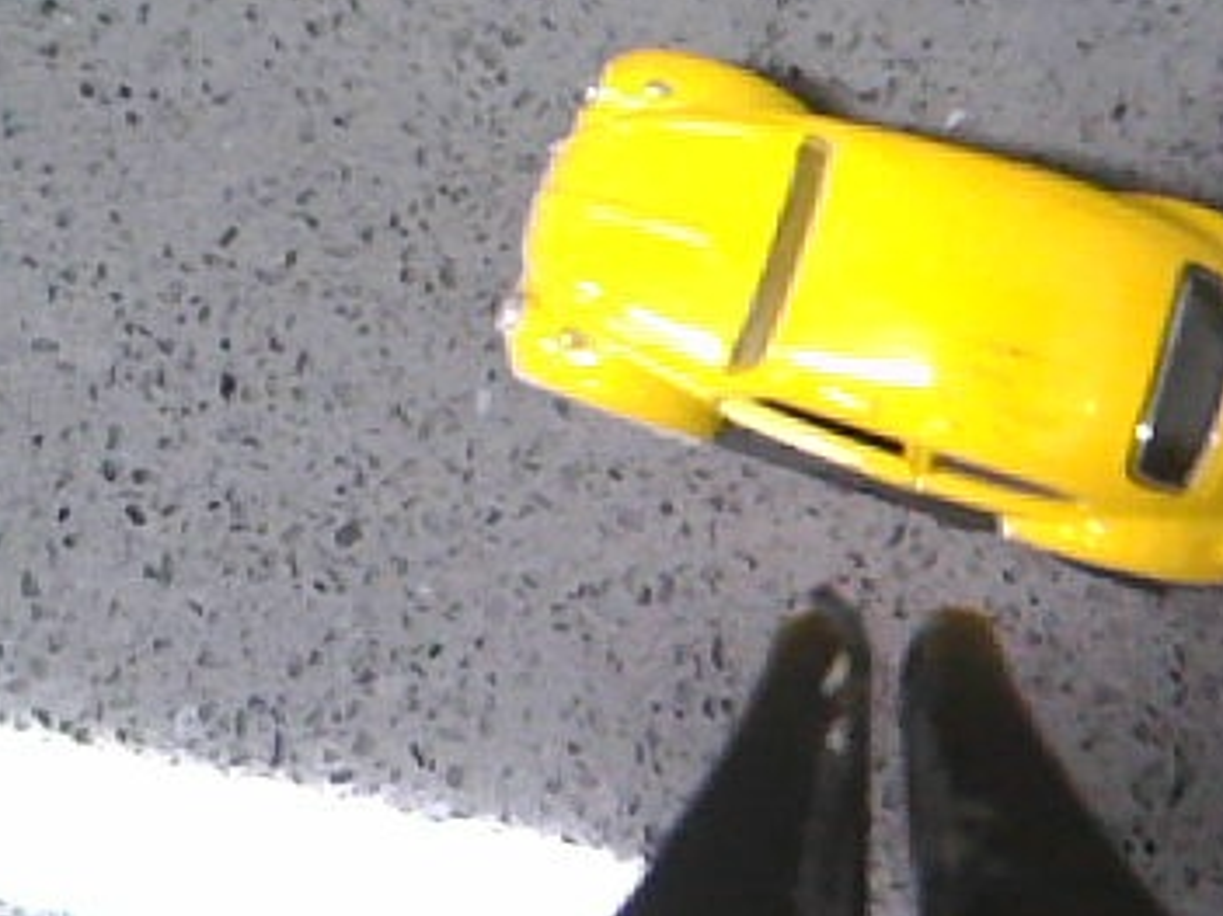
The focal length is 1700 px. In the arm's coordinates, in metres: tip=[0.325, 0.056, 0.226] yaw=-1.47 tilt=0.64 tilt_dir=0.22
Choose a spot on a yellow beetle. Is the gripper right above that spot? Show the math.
Yellow beetle: pixel (1106, 370)
Where the gripper would land: (953, 742)
Offset right in the image ≈ 0.021 m
Offset up in the image ≈ 0.040 m
Image right, in the arm's axes = (cos(yaw), sin(yaw)) = (cos(-1.47), sin(-1.47)) = (0.101, -0.995)
Image up, in the arm's axes = (-sin(yaw), cos(yaw)) = (0.995, 0.101)
Move = offset right × image right + offset up × image up = 0.021 × (0.101, -0.995) + 0.040 × (0.995, 0.101) = (0.042, -0.017) m
New position = tip + move = (0.325, 0.056) + (0.042, -0.017) = (0.367, 0.039) m
Distance to move = √(0.042² + (-0.017)²) = 0.045 m
Lined up (within 0.02 m)? 0.045 ≥ 0.02, so no
